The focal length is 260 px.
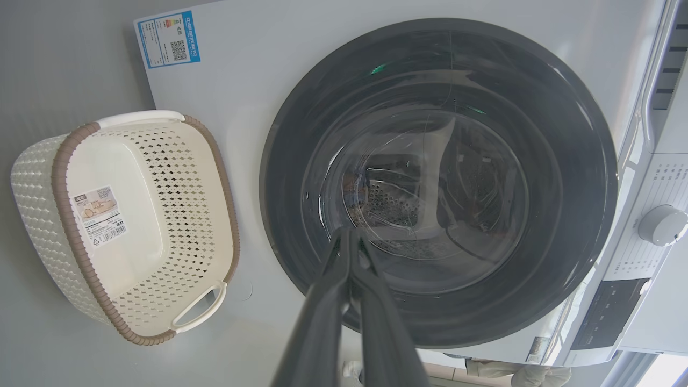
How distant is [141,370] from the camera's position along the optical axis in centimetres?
44.3

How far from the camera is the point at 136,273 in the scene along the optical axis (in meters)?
0.381

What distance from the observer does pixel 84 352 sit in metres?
0.353

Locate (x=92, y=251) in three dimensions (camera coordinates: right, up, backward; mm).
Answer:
(-362, -93, -358)

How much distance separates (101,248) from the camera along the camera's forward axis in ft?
1.206

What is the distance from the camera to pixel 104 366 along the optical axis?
38.1 cm

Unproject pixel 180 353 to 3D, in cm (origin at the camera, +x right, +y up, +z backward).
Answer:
(-34.1, -34.9, -52.6)

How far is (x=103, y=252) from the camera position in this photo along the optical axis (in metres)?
0.369

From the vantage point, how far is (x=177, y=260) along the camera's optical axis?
1.349 feet

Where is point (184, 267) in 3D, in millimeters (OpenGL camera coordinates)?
(-252, -127, -406)

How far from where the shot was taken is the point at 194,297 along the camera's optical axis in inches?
14.38

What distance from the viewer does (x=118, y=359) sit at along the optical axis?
1.322 feet
